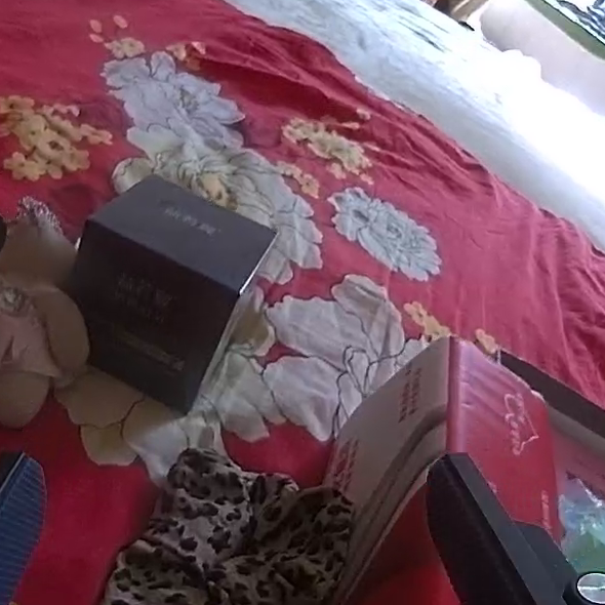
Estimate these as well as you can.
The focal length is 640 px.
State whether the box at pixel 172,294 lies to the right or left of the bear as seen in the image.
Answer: Right.
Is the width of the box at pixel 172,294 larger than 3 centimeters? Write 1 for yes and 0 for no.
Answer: 1
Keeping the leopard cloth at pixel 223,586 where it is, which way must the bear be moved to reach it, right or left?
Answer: Right.
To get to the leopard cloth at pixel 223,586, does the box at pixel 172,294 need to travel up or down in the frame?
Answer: Down.
